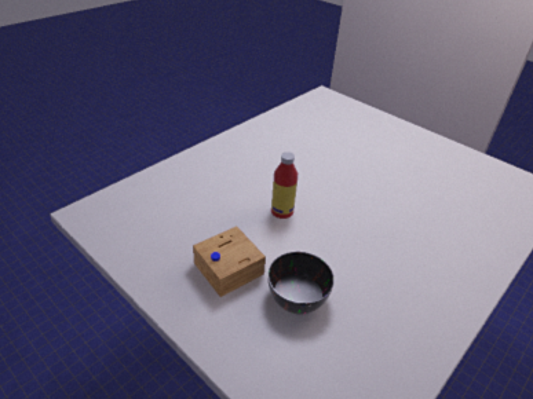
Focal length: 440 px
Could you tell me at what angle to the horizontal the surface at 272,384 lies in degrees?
0
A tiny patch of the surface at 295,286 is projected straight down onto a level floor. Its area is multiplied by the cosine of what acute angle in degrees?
0
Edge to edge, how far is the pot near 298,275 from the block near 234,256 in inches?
0.8
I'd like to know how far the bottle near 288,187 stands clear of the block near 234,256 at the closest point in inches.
5.0
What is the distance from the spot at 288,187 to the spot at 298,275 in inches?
7.8
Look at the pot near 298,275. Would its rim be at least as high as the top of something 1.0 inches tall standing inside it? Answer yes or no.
yes
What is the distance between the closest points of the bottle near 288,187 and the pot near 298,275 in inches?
6.2
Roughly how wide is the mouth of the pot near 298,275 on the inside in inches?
4.9
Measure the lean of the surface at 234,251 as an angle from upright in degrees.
89
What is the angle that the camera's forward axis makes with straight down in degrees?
50
